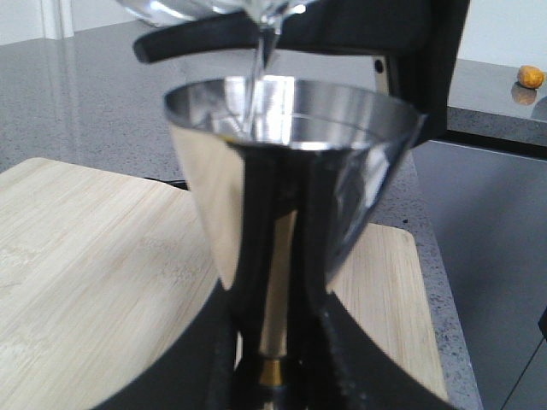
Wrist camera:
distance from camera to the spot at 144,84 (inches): 22.8
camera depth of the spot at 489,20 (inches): 40.1
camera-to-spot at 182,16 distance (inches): 4.1
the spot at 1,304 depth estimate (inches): 7.4
